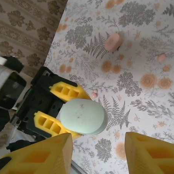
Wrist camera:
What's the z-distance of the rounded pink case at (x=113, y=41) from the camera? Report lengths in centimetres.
The rounded pink case at (x=113, y=41) sits about 45.6 centimetres away.
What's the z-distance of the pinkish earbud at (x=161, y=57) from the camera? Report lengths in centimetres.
The pinkish earbud at (x=161, y=57) sits about 37.0 centimetres away.
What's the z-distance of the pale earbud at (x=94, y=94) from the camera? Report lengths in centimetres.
The pale earbud at (x=94, y=94) sits about 47.4 centimetres away.
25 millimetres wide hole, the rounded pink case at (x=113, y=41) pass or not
no
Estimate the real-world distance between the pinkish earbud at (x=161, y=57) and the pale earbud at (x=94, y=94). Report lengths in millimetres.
It comes to 221 millimetres.
